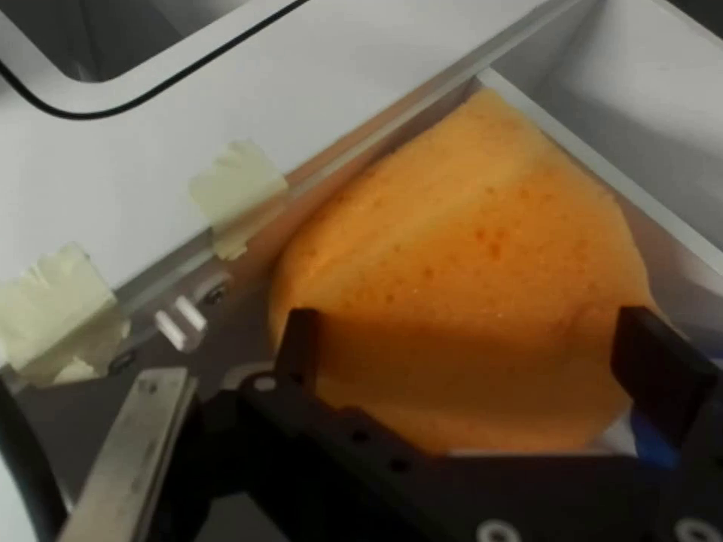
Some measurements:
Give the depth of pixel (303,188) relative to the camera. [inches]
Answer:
6
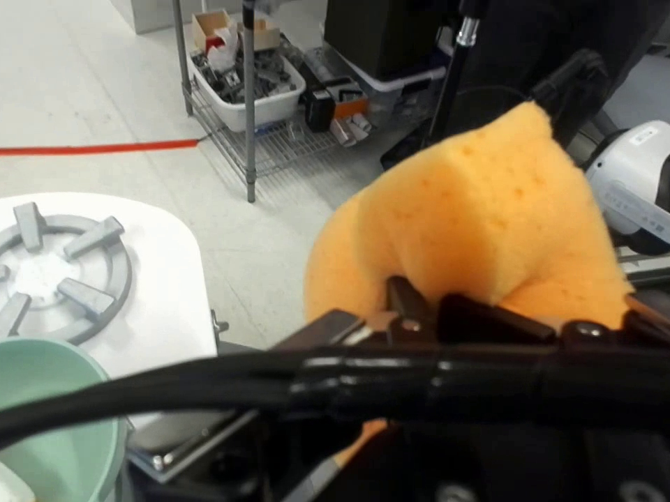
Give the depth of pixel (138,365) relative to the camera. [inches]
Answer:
15
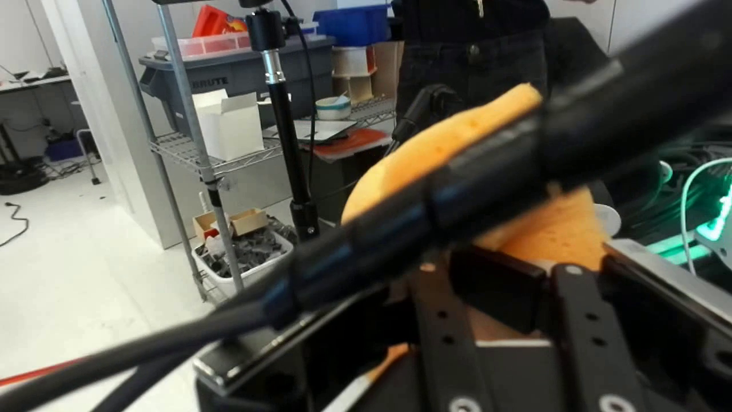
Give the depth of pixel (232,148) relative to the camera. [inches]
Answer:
45
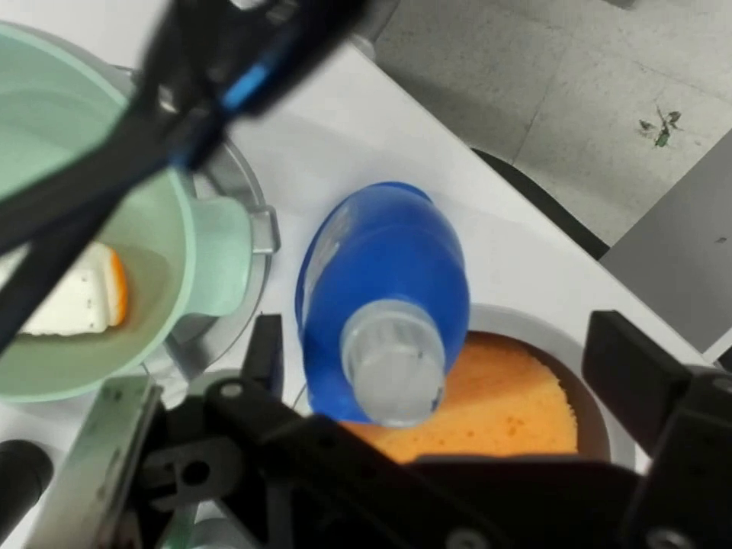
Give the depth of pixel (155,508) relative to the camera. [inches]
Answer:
4
